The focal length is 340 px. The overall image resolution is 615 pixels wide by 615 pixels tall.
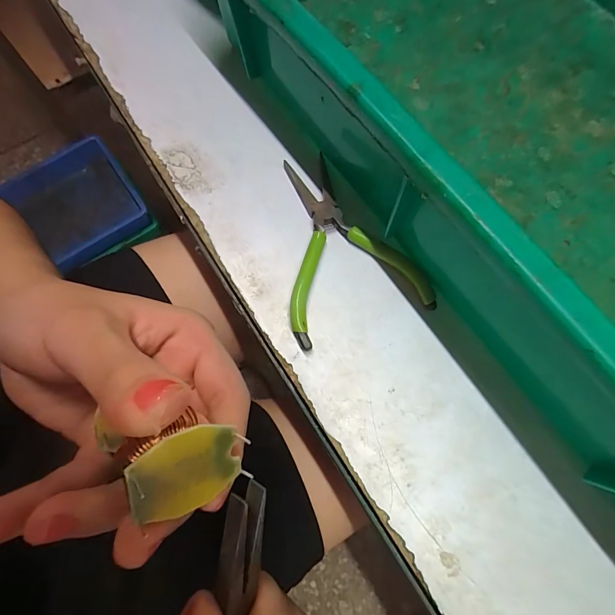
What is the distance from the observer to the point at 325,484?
0.290m

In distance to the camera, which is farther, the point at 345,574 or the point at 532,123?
the point at 345,574

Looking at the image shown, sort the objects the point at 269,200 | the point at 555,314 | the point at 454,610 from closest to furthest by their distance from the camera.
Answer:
the point at 555,314
the point at 454,610
the point at 269,200

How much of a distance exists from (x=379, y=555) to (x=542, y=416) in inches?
30.26

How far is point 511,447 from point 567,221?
0.141 meters

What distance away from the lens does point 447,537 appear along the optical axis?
0.511 feet

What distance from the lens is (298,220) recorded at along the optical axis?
203mm

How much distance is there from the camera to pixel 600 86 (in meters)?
0.239

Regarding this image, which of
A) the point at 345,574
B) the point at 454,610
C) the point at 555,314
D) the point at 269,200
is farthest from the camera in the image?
the point at 345,574

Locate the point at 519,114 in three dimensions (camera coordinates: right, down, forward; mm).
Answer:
(145, -132, 229)

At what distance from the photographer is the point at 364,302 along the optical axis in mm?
190

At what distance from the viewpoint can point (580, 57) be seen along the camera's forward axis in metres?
0.246

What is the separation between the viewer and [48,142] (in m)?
1.154

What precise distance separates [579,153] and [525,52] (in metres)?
0.092

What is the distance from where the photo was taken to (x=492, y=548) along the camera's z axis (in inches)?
6.08

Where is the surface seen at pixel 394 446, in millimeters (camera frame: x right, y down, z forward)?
(44, 70, 168)

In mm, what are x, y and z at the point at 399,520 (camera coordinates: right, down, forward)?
(43, 100, 158)

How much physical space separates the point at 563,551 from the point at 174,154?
30.3 cm

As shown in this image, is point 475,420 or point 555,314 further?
point 475,420

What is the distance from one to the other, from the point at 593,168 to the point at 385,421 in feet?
0.695

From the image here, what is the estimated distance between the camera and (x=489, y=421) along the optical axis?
0.171m

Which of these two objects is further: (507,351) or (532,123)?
(532,123)

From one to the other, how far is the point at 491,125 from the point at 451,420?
0.195m
